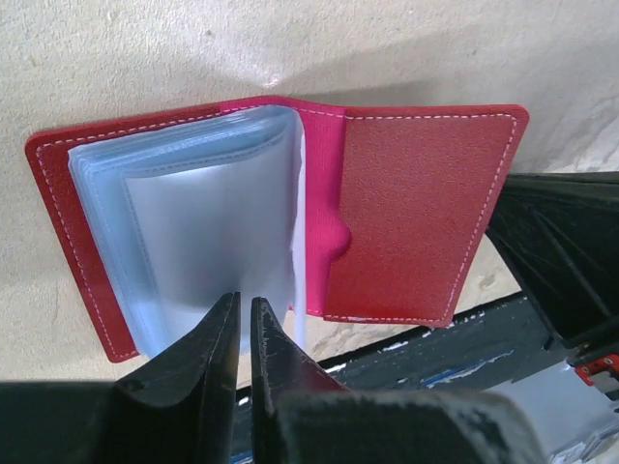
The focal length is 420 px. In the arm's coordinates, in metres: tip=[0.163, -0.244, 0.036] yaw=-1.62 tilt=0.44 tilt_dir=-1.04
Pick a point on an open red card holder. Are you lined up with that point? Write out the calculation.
Open red card holder: at (422, 213)
Where the gripper would land: (238, 290)
Error right in the picture ≈ 0.069 m
Error up in the picture ≈ 0.025 m
Picture right, in the arm's axes = (cos(yaw), sin(yaw)) = (cos(-1.62), sin(-1.62)) = (-0.049, -0.999)
Picture up, in the arm's axes = (-sin(yaw), cos(yaw)) = (0.999, -0.049)
Move = error right × picture right + error up × picture up = 0.069 × (-0.049, -0.999) + 0.025 × (0.999, -0.049) = (0.022, -0.070) m
Goal = tip + move = (0.163, -0.244) + (0.022, -0.070) = (0.185, -0.314) m
Length of the move = √(0.022² + (-0.070)²) = 0.073 m
Lined up (within 0.02 m)? 0.073 ≥ 0.02, so no
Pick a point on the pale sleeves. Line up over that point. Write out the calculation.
Pale sleeves: at (199, 213)
Where the gripper would land: (238, 290)
Error right in the picture ≈ -0.011 m
Error up in the picture ≈ 0.036 m
Picture right, in the arm's axes = (cos(yaw), sin(yaw)) = (cos(-1.62), sin(-1.62)) = (-0.049, -0.999)
Picture up, in the arm's axes = (-sin(yaw), cos(yaw)) = (0.999, -0.049)
Move = error right × picture right + error up × picture up = -0.011 × (-0.049, -0.999) + 0.036 × (0.999, -0.049) = (0.037, 0.009) m
Goal = tip + move = (0.163, -0.244) + (0.037, 0.009) = (0.200, -0.235) m
Length of the move = √(0.037² + 0.009²) = 0.038 m
Lined up before the move (within 0.02 m)? 0.038 ≥ 0.02, so no
